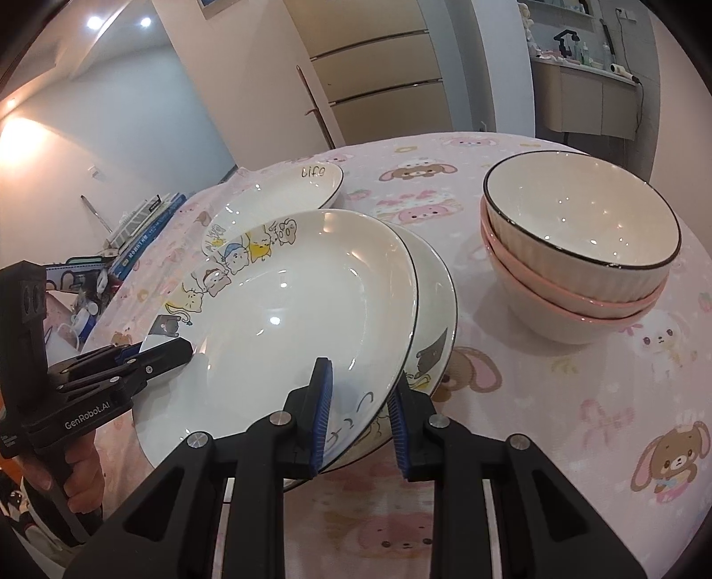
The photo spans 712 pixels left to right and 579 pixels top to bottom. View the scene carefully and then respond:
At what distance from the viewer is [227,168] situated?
10.362 feet

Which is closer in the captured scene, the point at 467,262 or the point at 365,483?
the point at 365,483

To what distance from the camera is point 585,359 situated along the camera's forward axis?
0.122m

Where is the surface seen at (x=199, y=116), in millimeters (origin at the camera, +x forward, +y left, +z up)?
(2507, 1984, 2312)

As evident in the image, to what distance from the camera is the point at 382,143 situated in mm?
422

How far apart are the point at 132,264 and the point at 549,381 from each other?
0.737 meters

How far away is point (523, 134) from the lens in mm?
1023

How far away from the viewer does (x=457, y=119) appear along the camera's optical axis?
55.09 inches

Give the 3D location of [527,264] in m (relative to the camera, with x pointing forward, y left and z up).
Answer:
(0.098, -0.073, 0.014)

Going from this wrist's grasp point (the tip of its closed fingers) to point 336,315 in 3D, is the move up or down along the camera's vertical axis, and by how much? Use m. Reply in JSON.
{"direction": "up", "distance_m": 0.026}

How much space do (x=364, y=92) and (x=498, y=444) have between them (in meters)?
1.283

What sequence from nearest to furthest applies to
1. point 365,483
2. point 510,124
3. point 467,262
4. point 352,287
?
point 365,483
point 352,287
point 467,262
point 510,124

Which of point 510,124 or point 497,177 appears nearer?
point 497,177

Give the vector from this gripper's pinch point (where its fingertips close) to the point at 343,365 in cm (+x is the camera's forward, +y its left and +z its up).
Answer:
(0.9, 0.7, 0.1)

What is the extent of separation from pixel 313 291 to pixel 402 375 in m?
0.096

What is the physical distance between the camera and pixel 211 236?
327 millimetres

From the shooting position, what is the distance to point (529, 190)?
129mm

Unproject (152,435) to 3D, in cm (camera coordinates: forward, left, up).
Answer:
(11.7, 12.3, -8.4)

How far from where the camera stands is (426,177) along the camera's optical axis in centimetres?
30.3

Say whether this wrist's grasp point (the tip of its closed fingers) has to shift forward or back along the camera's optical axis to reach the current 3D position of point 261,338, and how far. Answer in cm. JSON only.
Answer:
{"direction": "forward", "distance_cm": 4.4}

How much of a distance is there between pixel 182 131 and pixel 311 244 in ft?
11.477

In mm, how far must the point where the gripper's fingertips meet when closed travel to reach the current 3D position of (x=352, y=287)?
57

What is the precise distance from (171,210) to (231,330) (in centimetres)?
59.4

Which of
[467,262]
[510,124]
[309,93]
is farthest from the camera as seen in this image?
[309,93]

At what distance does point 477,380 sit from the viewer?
5.63 inches

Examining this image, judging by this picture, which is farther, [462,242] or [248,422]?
[462,242]

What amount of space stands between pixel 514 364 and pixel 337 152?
0.458 metres
